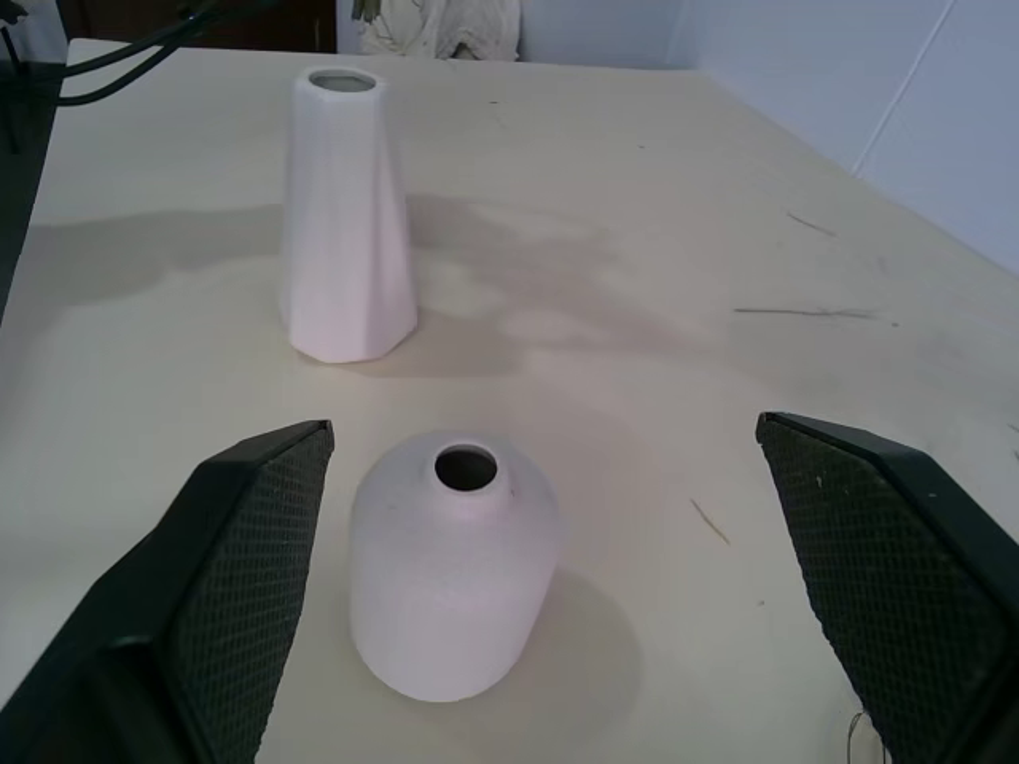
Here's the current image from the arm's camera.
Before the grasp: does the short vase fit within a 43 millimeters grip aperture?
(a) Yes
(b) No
b
